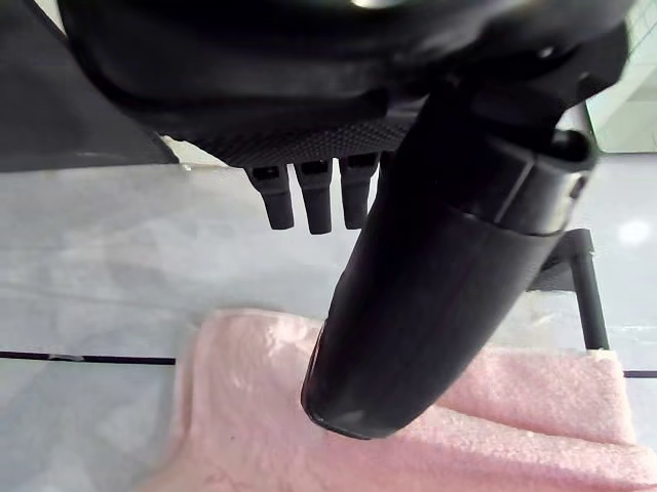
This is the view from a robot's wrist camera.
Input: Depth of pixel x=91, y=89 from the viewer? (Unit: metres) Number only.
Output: 0.278
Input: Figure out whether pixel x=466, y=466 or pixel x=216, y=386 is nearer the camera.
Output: pixel x=466, y=466
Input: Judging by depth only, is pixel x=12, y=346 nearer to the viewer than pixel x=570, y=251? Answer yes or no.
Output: No.
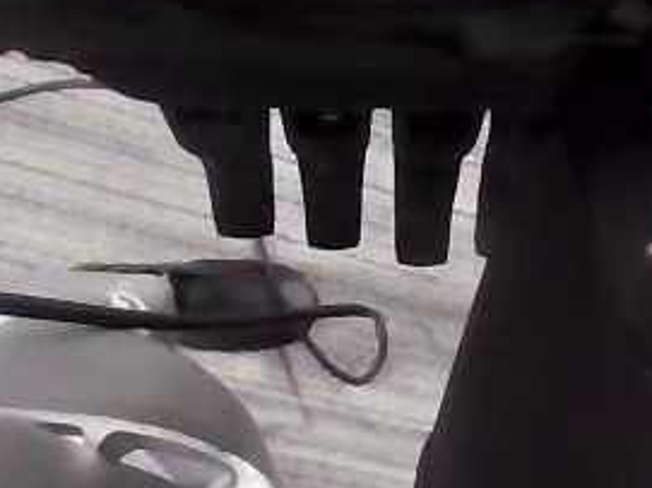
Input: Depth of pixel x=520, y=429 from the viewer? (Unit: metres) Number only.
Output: 0.069
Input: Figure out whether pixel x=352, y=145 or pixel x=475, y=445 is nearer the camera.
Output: pixel x=475, y=445
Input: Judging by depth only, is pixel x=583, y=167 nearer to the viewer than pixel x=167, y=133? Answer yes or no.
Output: Yes.
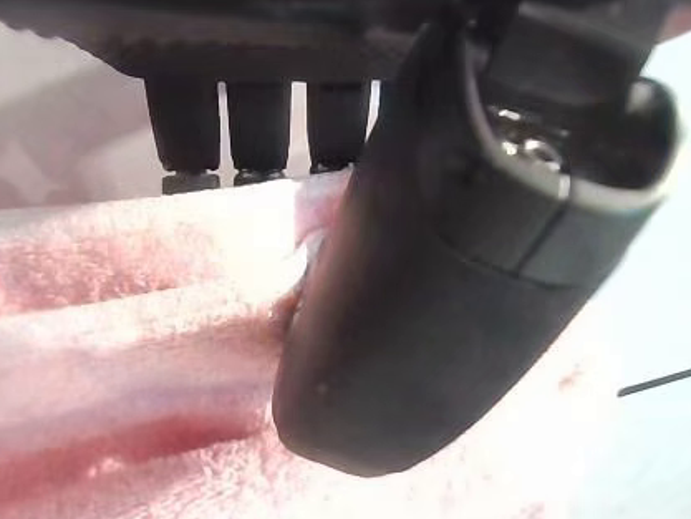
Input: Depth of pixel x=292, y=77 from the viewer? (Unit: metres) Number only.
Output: 0.083
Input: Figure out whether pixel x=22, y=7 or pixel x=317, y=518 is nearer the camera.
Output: pixel x=22, y=7
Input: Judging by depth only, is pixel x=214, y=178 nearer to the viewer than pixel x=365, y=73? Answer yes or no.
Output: No.
